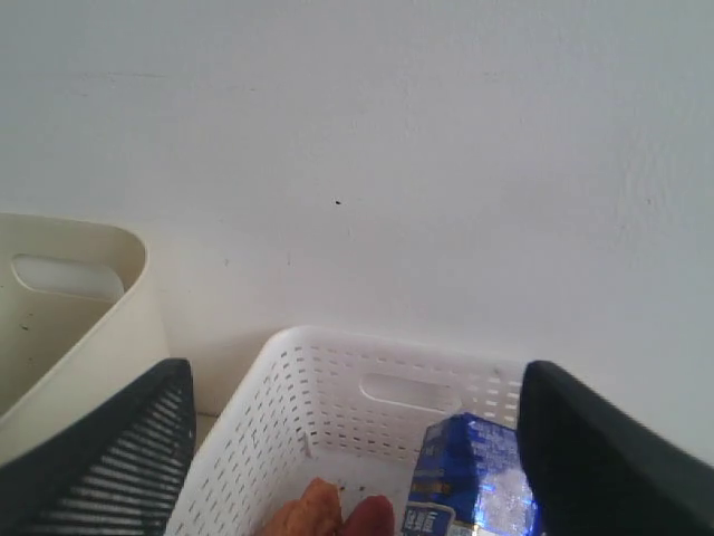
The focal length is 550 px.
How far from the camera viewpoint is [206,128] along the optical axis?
24.4cm

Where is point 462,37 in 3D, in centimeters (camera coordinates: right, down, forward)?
(3.9, -7.5, 19.9)

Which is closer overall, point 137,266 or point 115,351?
point 115,351

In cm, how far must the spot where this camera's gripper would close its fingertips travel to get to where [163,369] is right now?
4.2

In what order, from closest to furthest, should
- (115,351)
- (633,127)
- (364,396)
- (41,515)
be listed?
(41,515) → (633,127) → (115,351) → (364,396)

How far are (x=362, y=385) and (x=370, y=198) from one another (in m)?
0.109

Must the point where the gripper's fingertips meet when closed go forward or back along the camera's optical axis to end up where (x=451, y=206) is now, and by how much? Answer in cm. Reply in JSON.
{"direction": "forward", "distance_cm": 11.3}

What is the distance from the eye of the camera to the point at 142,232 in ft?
0.941

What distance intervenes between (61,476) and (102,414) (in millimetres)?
18

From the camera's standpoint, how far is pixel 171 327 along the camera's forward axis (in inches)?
12.55

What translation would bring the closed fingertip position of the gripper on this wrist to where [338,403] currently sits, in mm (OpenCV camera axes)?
(-10, 53, 183)

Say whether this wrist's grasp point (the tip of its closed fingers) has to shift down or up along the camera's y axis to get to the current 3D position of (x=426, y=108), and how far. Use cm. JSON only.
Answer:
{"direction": "up", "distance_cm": 8.7}

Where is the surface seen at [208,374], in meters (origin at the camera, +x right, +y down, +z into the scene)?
(-0.088, 0.077, 0.331)

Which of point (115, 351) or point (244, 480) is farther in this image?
point (244, 480)

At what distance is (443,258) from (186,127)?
129 millimetres

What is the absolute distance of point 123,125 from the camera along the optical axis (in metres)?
0.254

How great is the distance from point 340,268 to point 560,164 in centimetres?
10.9

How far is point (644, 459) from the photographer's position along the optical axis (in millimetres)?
79

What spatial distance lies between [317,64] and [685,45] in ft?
0.420

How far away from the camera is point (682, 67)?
186 mm

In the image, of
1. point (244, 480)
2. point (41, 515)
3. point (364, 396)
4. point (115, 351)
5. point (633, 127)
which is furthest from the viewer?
point (364, 396)

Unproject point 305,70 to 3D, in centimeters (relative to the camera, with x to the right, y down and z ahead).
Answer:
(-2.0, -7.0, 21.9)

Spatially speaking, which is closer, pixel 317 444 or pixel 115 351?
pixel 115 351

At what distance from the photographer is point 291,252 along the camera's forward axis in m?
0.268

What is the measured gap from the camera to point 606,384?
260 mm

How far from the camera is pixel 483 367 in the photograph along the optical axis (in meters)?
0.262

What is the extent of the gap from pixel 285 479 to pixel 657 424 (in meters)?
0.191
